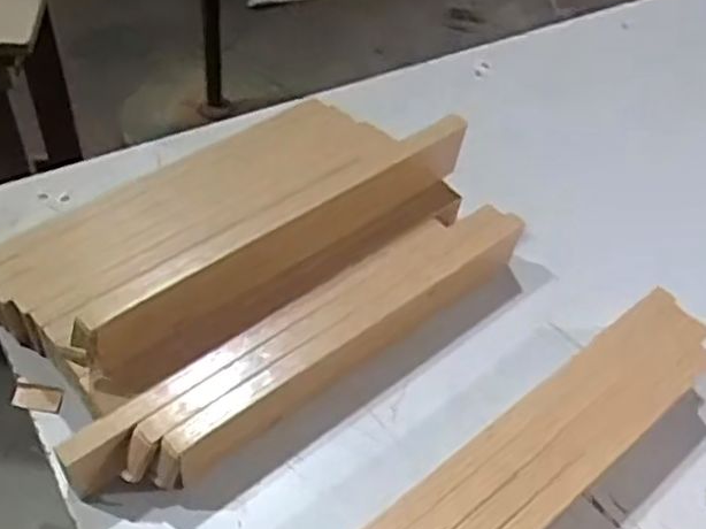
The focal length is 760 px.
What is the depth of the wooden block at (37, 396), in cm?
48.6
